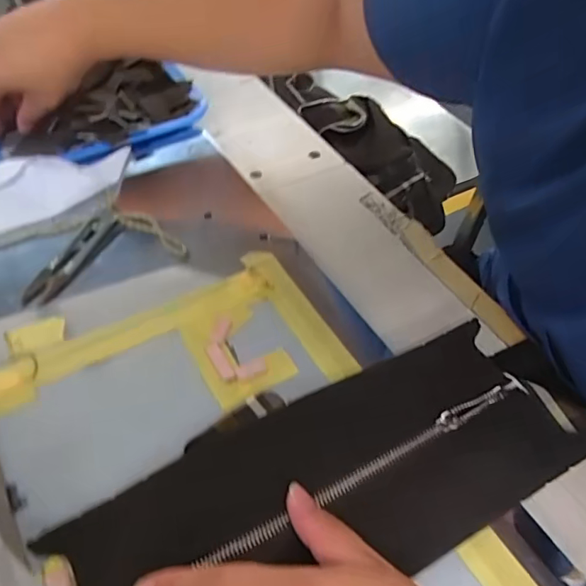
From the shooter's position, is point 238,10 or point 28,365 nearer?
point 28,365

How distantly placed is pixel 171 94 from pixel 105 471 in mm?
397

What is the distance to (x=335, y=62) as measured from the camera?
459 millimetres

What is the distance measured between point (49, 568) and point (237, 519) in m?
0.101

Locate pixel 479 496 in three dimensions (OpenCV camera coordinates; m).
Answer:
(0.109, 0.119, 0.293)

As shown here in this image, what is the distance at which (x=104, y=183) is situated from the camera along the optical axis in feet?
1.506

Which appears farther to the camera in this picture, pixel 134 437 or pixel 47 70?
pixel 47 70

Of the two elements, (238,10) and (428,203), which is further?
(428,203)

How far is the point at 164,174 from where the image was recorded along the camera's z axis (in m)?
0.500

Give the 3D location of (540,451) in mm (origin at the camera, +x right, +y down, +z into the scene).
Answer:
(152, 98, 311)

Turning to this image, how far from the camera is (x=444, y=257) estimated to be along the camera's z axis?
446 mm

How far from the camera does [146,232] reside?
0.423 m

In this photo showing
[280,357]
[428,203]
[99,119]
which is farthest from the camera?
[428,203]

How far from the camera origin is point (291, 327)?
0.366 metres

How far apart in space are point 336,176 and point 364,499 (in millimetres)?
327

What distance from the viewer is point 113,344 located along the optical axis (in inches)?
13.90

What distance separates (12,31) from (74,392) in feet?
1.024

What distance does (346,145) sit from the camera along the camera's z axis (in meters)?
0.596

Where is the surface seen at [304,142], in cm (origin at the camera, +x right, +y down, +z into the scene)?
(1.2, -15.8, 54.3)

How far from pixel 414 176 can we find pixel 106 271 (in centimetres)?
39.6

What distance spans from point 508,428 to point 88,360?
0.922ft

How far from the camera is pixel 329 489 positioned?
290 millimetres

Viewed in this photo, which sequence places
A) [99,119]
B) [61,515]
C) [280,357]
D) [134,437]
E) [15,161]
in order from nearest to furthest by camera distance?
1. [61,515]
2. [134,437]
3. [280,357]
4. [15,161]
5. [99,119]
